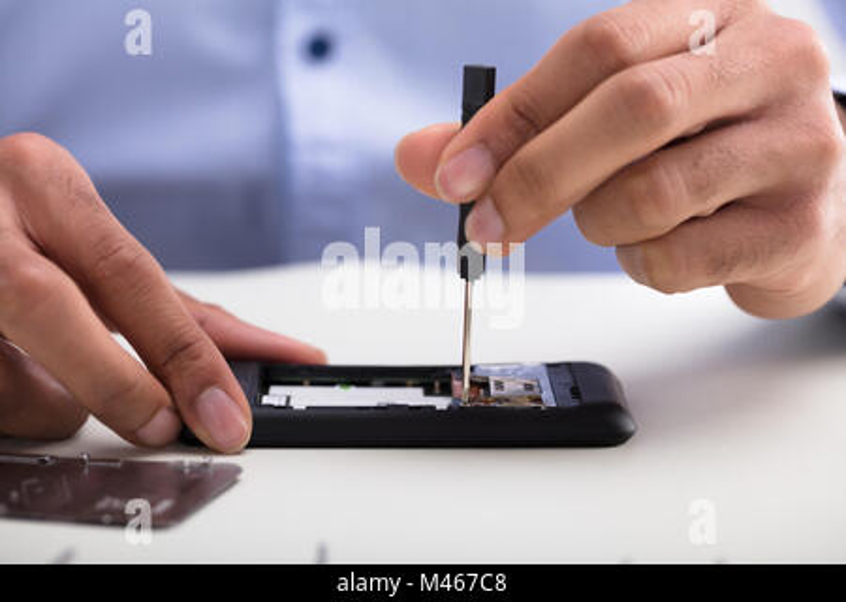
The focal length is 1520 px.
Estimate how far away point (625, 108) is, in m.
0.39
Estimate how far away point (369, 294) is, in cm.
57.6
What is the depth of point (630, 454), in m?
0.42
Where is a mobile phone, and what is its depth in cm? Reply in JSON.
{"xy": [433, 407], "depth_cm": 42.9}
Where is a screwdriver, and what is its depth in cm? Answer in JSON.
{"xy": [467, 253], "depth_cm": 42.1}
